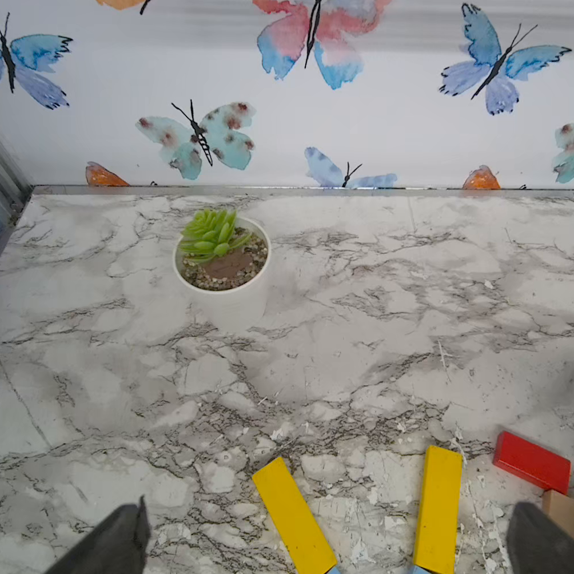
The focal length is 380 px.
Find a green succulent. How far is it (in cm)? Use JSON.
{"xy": [208, 232], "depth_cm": 34.1}
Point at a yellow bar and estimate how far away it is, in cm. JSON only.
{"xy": [303, 538], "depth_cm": 30.9}
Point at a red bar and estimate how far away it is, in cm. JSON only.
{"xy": [521, 457], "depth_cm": 34.6}
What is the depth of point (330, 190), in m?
0.56
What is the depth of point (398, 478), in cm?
34.9
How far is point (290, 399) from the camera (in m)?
0.38
